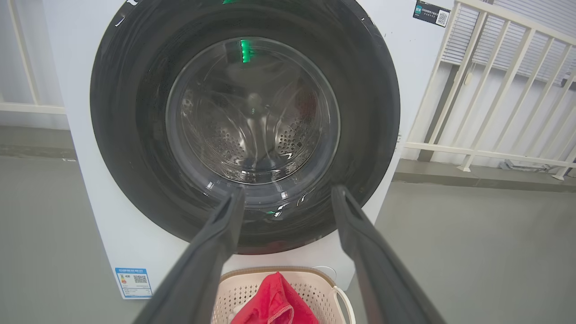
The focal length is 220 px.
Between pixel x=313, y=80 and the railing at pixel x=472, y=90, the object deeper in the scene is the railing at pixel x=472, y=90.
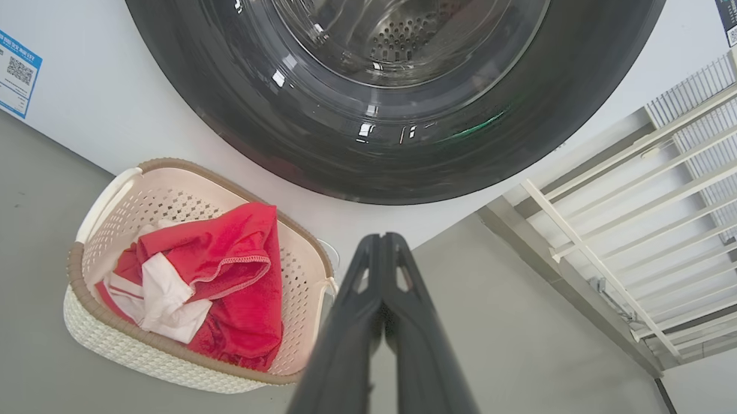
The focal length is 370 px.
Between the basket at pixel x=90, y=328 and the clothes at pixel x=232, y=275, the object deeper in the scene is the clothes.
